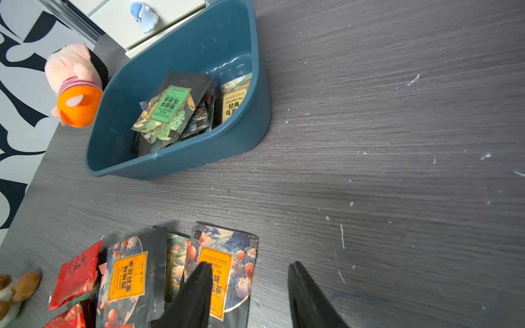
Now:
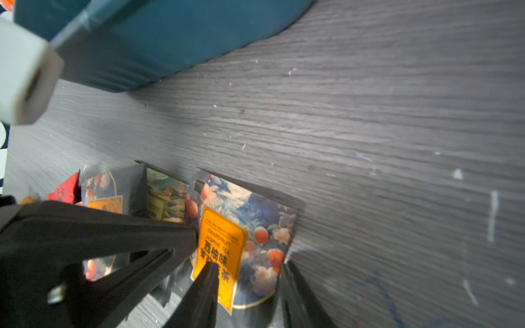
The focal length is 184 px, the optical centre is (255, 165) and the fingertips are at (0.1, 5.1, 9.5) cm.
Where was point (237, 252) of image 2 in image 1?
[227, 270]
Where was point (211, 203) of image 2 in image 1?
[207, 243]
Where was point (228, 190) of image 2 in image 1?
[218, 233]
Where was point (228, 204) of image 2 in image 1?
[219, 241]
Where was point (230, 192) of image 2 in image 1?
[219, 234]
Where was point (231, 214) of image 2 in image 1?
[221, 247]
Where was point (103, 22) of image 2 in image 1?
[163, 156]
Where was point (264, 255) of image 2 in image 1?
[243, 268]
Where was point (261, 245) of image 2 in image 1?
[241, 261]
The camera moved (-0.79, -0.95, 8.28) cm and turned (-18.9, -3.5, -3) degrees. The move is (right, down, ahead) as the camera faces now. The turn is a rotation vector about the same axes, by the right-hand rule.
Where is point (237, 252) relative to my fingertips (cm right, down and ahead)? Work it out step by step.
Same point in image 1: (227, 270)
Lens distortion: small, but non-square pixels can throw off triangulation
Depth ≈ 9.9 cm
Right of the camera ≈ -0.9 cm
Down from the camera ≈ 4.4 cm
Offset = (right, down, depth) - fingertips = (-0.9, 4.4, 9.9) - (0.1, 5.1, 9.5) = (-1.0, -0.7, 0.4) cm
Between the fingers? maybe
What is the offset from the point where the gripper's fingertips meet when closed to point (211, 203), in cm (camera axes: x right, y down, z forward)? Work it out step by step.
Same point in image 1: (207, 243)
Lens distortion: small, but non-square pixels can throw off triangulation
Depth ≈ 11.4 cm
Right of the camera ≈ -2.7 cm
Down from the camera ≈ 2.2 cm
Offset = (right, down, depth) - fingertips = (-2.7, 2.2, 11.4) - (0.1, 5.1, 9.5) = (-2.8, -2.9, 1.9) cm
Between the fingers? no
